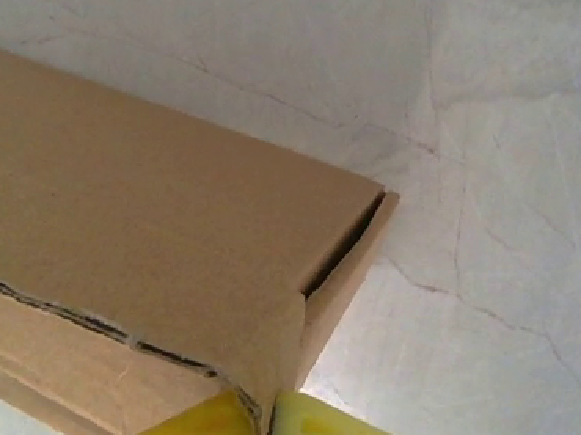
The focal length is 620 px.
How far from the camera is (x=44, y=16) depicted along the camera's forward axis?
0.263m

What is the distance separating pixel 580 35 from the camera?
0.217 m

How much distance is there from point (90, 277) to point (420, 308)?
165 millimetres

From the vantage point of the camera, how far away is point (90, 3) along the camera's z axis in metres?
0.257

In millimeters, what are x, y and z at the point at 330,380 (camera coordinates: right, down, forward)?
(16, 68, 262)

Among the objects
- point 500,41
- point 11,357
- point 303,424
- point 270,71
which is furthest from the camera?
point 270,71

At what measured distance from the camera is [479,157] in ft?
0.763

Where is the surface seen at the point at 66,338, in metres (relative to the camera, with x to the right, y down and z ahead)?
(-0.037, 0.020, 0.100)

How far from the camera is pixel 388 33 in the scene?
0.232 metres

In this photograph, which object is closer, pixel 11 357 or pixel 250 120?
pixel 11 357

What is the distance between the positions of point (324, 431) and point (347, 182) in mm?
149

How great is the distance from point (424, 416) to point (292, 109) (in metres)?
0.135

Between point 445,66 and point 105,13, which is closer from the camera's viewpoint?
point 445,66

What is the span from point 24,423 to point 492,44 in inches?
10.86

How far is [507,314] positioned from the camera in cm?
24.0

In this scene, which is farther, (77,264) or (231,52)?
(231,52)

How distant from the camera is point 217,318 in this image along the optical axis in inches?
4.15

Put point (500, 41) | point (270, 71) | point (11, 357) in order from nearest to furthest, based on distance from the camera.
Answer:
1. point (11, 357)
2. point (500, 41)
3. point (270, 71)

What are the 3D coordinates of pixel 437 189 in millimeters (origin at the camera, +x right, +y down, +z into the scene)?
(56, -11, 238)

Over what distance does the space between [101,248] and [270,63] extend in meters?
0.145

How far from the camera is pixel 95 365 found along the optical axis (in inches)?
3.96

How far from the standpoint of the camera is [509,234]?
0.771 feet
